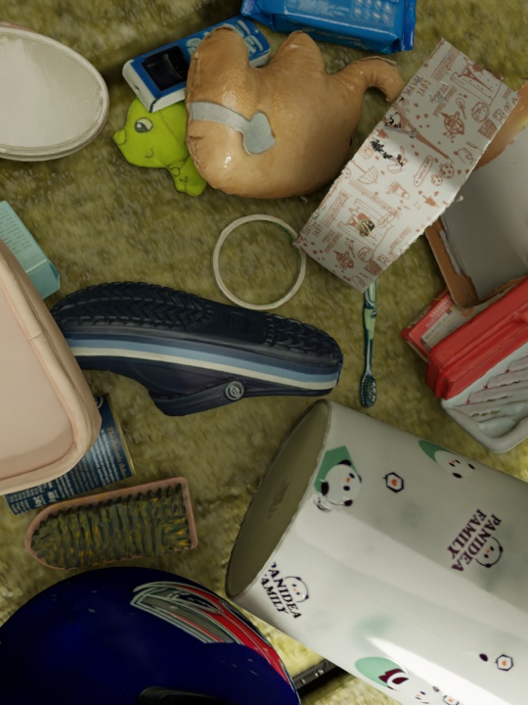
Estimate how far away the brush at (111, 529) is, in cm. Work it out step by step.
Edge pixels: (25, 546), (192, 511)
Physical size across the line of sight ~ 14.7 cm
Size in pixels = sqrt((192 - 25)**2 + (546 - 511)**2) = 171 px
Focal length ~ 900 px
Depth = focal length * physical size / size in pixels = 900 * 14.7 / 171 = 77.4 cm
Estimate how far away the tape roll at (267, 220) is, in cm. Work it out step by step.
Edge pixels: (259, 213), (259, 311)
Physical size across the line of sight ~ 8.7 cm
Size in pixels = 311 - 213 = 98 px
Depth = focal length * physical size / size in pixels = 900 * 8.7 / 98 = 79.9 cm
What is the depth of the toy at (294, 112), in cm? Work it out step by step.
Edge pixels: (186, 87), (403, 87)
Physical size across the line of sight ~ 18.6 cm
Size in pixels = 403 - 186 = 217 px
Depth = focal length * physical size / size in pixels = 900 * 18.6 / 217 = 77.1 cm
